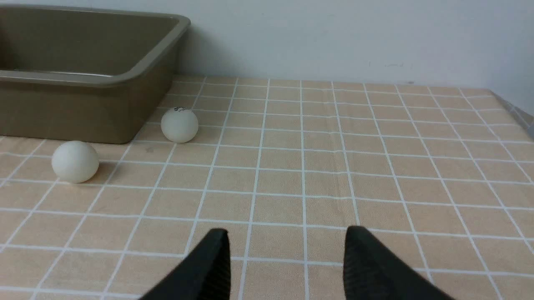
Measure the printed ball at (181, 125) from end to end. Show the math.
True size ≈ 4.0 cm
Edges: (161, 119), (197, 130)
Apparent size = √((197 - 161)² + (130 - 119)²) = 38 px
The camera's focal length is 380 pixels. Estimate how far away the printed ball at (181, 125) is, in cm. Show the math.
Distance from the camera = focal length × true size / apparent size = 380 × 4.0 / 38 = 40.0 cm
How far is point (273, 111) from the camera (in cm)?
50.2
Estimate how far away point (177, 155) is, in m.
0.412
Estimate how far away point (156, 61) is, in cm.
39.6
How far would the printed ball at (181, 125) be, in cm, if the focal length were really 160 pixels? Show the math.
Distance from the camera = focal length × true size / apparent size = 160 × 4.0 / 38 = 16.8 cm
